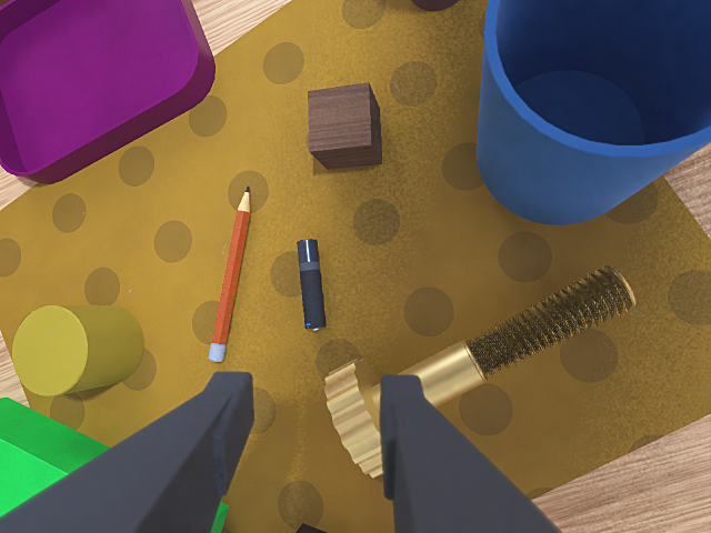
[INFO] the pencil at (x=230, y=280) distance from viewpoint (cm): 24.4
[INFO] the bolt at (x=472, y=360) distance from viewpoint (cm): 18.8
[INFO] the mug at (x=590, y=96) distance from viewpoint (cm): 21.5
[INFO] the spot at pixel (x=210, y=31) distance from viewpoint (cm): 26.9
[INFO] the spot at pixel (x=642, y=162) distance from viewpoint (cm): 12.4
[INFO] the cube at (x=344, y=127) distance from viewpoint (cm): 21.4
